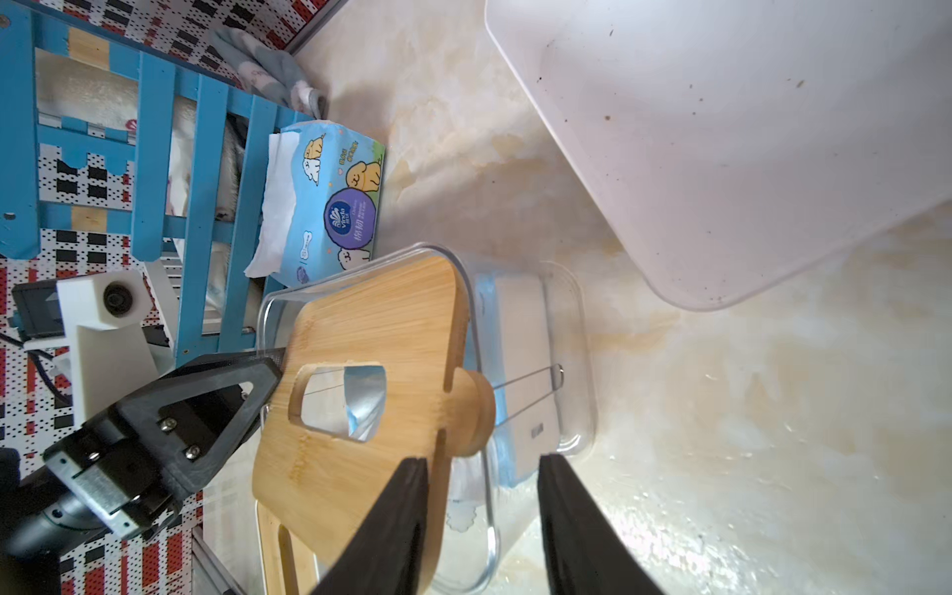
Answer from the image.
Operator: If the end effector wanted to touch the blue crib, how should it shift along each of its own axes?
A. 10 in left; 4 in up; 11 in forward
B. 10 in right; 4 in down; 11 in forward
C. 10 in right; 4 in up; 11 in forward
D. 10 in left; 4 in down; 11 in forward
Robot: A. 10 in left; 4 in up; 11 in forward
